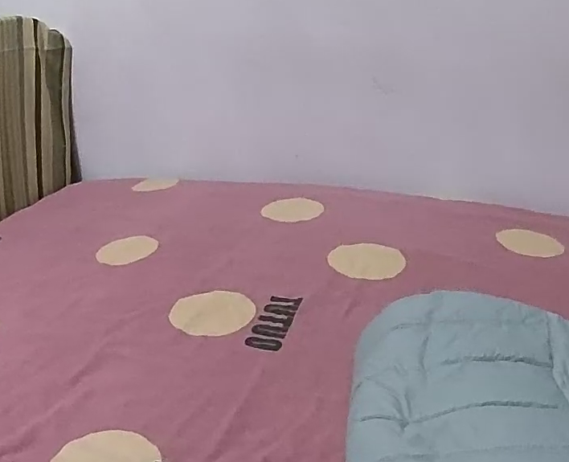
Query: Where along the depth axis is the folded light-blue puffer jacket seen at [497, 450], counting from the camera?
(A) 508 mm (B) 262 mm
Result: B
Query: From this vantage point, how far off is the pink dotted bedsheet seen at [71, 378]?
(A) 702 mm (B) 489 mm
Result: B
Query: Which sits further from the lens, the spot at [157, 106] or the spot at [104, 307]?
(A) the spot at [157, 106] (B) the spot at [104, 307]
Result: A
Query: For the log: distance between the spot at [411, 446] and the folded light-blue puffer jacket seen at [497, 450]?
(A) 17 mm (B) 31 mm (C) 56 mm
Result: C
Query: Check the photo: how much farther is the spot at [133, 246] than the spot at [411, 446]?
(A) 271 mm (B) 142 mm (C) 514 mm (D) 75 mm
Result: C
